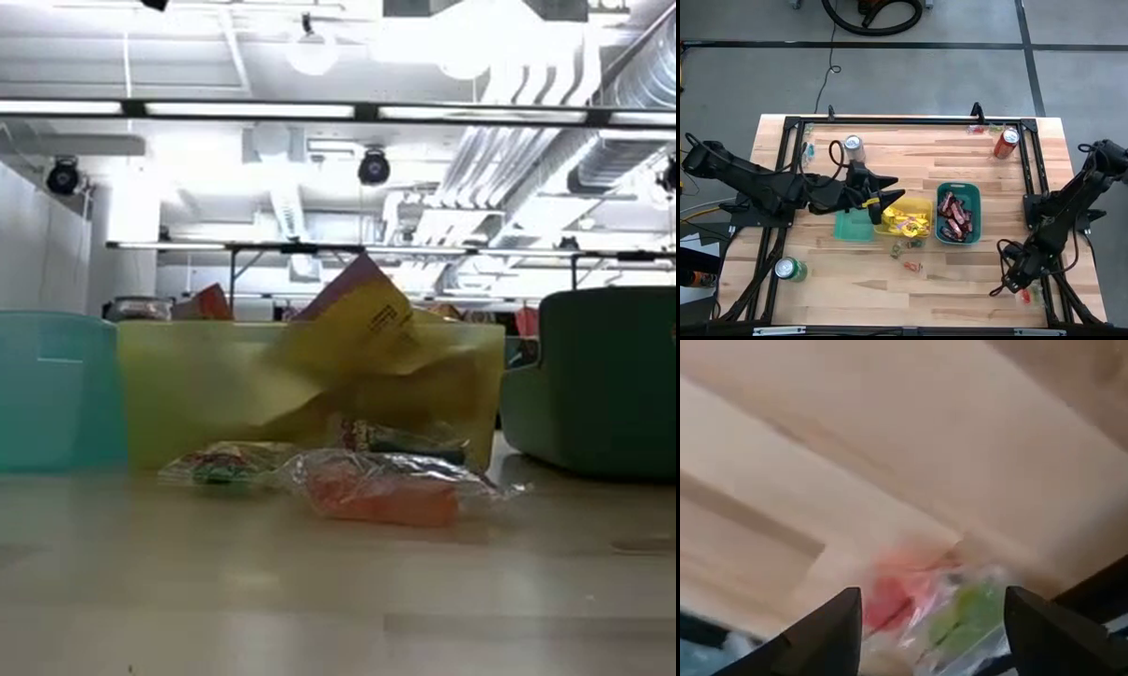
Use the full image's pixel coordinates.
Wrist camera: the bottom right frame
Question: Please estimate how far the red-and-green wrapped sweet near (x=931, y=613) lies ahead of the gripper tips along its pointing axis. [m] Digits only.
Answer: 0.042

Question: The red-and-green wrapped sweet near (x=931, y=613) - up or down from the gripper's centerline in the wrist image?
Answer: down

